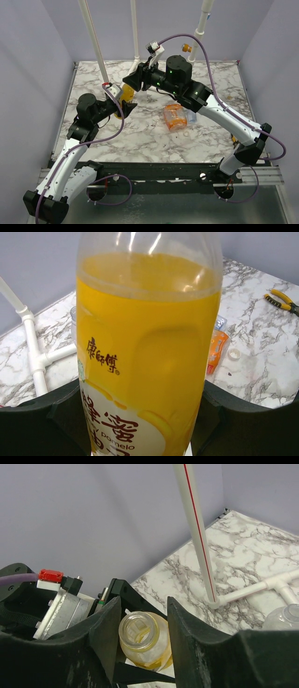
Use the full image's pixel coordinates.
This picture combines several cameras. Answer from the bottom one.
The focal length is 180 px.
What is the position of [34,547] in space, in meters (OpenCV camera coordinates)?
(-0.327, -0.083, 0.509)

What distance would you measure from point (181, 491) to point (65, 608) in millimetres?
214

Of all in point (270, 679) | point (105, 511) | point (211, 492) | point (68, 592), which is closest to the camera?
point (270, 679)

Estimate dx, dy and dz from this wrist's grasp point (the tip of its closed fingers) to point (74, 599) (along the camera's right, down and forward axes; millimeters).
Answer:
(-60, 0, 8)

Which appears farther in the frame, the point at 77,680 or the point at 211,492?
the point at 211,492

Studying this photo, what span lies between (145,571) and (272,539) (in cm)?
48.3

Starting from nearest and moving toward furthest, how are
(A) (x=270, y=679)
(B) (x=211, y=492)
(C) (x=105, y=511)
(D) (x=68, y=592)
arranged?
(A) (x=270, y=679)
(D) (x=68, y=592)
(C) (x=105, y=511)
(B) (x=211, y=492)

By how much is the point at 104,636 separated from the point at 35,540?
1.710 ft

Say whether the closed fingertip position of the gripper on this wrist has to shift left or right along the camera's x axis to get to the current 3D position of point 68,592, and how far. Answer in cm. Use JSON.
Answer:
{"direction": "left", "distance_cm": 6.6}

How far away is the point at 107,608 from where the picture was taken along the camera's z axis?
117 millimetres

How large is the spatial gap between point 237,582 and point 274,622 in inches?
10.27

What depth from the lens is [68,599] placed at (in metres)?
0.153

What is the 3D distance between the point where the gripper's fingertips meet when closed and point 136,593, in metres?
0.084

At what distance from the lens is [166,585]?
26.44 inches

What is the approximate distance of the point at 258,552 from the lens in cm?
61.3

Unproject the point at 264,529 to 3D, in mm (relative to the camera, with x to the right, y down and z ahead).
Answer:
(414, -175, 657)

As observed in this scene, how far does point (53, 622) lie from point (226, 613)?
0.500m

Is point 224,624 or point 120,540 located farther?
point 120,540

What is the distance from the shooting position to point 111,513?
1.857 ft

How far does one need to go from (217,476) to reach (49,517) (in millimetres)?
609

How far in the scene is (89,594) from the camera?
0.705 metres

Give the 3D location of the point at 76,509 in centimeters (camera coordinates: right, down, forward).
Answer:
(-20.9, -18.9, 50.9)

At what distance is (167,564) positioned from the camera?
0.729 m

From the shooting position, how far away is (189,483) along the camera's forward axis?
24.2 cm

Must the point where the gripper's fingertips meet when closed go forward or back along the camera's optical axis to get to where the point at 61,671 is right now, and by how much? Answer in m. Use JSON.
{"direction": "back", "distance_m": 0.095}

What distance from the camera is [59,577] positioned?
162 millimetres

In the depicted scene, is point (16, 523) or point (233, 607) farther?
point (233, 607)
